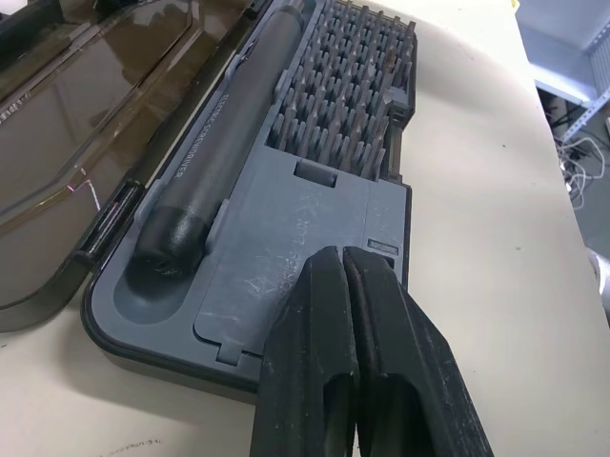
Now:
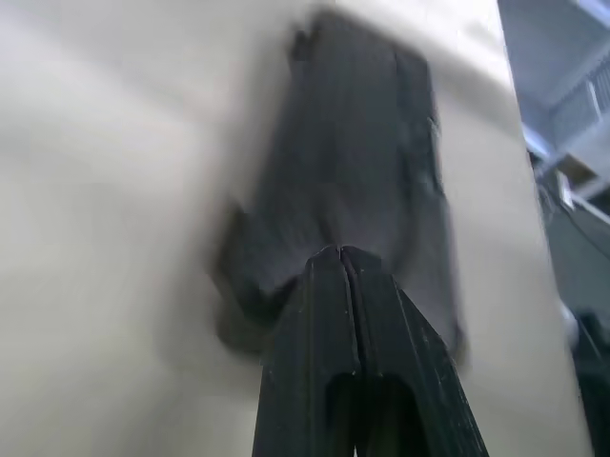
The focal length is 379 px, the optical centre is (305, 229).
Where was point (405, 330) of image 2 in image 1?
on the gripper
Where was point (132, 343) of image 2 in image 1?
out of view
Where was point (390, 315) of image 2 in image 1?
on the gripper
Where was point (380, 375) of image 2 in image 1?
on the gripper
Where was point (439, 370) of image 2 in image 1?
on the gripper
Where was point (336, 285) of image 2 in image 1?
on the gripper
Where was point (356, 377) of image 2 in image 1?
on the gripper
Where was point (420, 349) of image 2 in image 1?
on the gripper
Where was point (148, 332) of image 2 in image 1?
out of view
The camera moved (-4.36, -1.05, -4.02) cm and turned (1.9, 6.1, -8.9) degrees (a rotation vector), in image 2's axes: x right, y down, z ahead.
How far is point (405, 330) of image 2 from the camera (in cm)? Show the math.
Match in image 1: it moves with the camera, so can't triangulate
Estimated depth ≈ 6.3 cm
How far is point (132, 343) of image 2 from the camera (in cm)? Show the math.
Match in image 1: out of view, so can't triangulate
Estimated depth ≈ 11.0 cm
